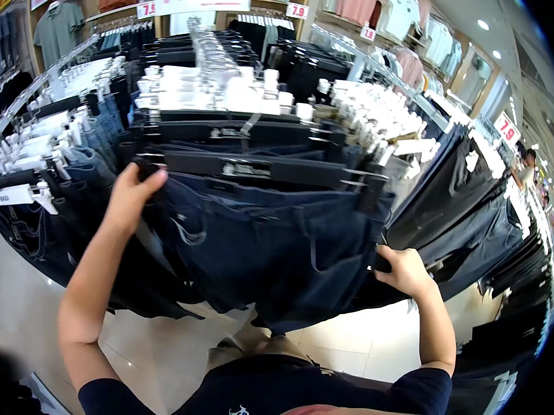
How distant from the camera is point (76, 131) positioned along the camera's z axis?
25.8 cm

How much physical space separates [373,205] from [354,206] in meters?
0.025

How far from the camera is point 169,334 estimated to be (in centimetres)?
97.2

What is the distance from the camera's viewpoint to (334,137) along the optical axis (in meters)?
0.283

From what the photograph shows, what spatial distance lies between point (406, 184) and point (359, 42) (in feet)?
7.411

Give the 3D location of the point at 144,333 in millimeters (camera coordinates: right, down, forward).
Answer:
(-751, 771, 909)

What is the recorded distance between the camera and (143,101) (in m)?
0.320

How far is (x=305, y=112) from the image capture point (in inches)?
12.89

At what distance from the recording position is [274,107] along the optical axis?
0.365 m

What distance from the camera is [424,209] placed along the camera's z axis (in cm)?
124.4

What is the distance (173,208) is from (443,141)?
1.425 m

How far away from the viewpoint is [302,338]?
1.227m

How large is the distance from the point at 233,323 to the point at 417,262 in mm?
1186

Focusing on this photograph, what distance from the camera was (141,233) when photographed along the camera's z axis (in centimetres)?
47.9

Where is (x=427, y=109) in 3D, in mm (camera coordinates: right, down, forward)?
(346, -208, 350)

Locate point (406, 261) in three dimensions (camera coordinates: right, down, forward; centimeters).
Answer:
(22.4, 9.4, 30.6)
